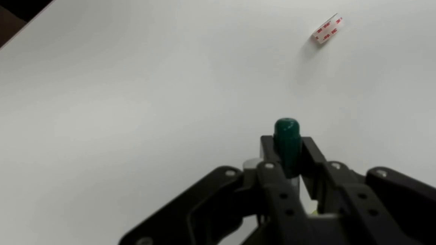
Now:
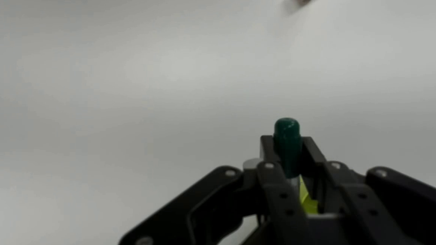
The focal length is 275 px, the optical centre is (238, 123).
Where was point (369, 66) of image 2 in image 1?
[387, 94]
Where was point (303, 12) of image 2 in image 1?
[323, 52]
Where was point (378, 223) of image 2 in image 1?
on the gripper
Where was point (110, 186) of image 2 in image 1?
hidden
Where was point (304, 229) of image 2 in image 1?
on the gripper
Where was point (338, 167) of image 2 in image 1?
on the gripper
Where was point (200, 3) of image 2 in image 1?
[225, 67]
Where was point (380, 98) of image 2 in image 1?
[399, 122]
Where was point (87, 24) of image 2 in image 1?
[133, 110]
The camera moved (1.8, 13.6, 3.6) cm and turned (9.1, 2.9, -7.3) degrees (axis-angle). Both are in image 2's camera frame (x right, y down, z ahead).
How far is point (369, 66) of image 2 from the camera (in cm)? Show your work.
Same point in image 1: (387, 94)
Lens distortion: small
Without the rotation = (387, 94) rotated by (-9.1, -2.9, 7.3) degrees = (369, 156)
Shift in y = 156 − 66 = 90 px
Pixels from centre = 156 − 123 = 33 px
Depth = (focal length × move down − pixels from centre × move ahead) ÷ shift = (275 × 13.6 − 33 × 3.6) ÷ 90 = (3740 − 118.8) ÷ 90 = 3621.2 ÷ 90 = 40.2 cm
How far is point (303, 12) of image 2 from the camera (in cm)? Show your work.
Same point in image 1: (323, 52)
Lens distortion: small
Without the rotation = (323, 52) rotated by (-9.1, -2.9, 7.3) degrees = (311, 108)
Shift in y = 108 − 12 = 96 px
Pixels from centre = 108 − 123 = -15 px
Depth = (focal length × move down − pixels from centre × move ahead) ÷ shift = (275 × 13.6 − (-15) × 3.6) ÷ 96 = (3740 − (-54)) ÷ 96 = 3794 ÷ 96 = 39.5 cm
